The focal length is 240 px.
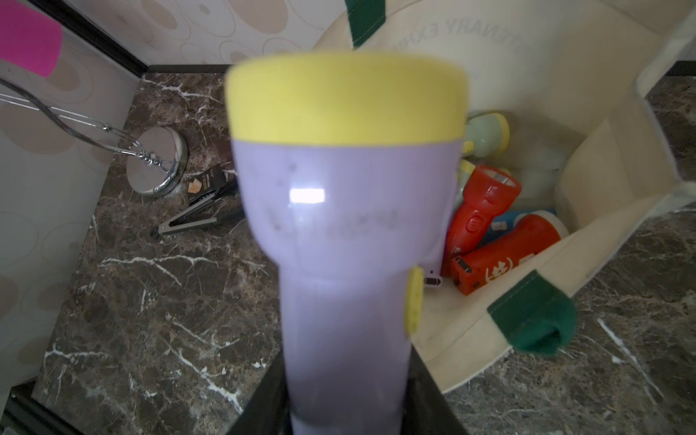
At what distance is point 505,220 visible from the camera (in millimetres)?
294

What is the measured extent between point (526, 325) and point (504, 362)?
22.7cm

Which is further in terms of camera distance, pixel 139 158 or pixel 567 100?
pixel 139 158

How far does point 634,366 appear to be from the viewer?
0.27 meters

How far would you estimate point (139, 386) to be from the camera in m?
0.44

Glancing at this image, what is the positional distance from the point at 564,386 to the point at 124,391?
688 mm

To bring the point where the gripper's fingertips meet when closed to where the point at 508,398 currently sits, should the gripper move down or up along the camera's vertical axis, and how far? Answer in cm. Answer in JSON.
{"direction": "down", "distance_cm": 15.6}

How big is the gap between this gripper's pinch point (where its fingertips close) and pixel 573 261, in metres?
0.14

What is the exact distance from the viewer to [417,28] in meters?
0.22

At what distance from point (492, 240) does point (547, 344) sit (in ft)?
0.58

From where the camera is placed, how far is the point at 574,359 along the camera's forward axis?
0.28 m

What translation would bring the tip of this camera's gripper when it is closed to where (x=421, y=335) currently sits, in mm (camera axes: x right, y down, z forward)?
(62, 42, 108)

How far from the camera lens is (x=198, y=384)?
0.41m

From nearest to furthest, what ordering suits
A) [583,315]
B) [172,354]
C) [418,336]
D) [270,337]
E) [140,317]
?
[418,336]
[583,315]
[270,337]
[172,354]
[140,317]

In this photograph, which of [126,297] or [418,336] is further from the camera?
[126,297]

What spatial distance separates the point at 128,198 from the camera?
533 mm

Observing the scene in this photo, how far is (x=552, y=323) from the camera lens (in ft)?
0.41

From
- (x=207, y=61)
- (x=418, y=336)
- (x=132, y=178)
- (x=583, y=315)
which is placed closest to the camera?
(x=418, y=336)

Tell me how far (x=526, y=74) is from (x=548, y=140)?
0.293 feet

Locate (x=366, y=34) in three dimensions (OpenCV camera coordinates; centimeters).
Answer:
(1.7, -14.5, 21.0)

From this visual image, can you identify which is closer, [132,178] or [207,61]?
[132,178]

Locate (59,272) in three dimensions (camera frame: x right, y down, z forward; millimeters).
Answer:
(-660, 121, 559)

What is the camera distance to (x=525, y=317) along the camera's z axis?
0.14 metres

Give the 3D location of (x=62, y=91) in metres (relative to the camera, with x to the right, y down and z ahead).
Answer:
(-0.612, -0.249, 0.523)

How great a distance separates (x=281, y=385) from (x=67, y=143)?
2.594 ft

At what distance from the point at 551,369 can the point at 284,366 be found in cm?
36.2

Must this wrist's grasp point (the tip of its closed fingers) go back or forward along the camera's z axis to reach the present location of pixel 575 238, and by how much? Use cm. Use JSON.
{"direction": "forward", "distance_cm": 5.3}
